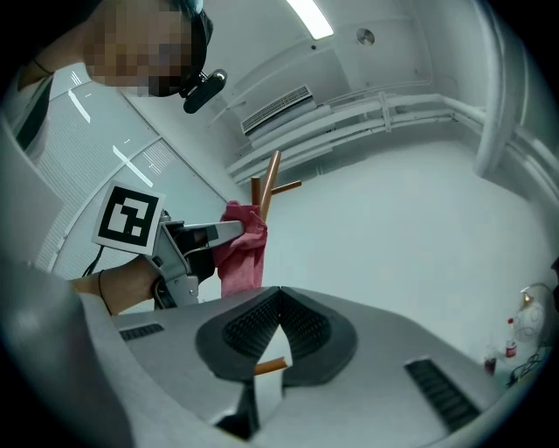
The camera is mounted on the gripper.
Question: depth check: the point at (217, 140) vs the point at (218, 285), which is farther
Answer: The point at (217, 140).

Question: I'm checking: the point at (325, 181) further than 2100 mm from the camera? (Y/N)
Answer: N.

Question: depth from camera for the point at (355, 178)
I need it in mm.
Answer: 1029 mm.

Question: Checking: how far is the point at (358, 143) from my camera right now in mm?
Answer: 1246 mm.

Question: The point at (272, 147) — depth in mm?
Answer: 1189 mm.

Question: Estimate the distance between the camera and the point at (318, 146). I need it in mm.
Answer: 1143 mm.

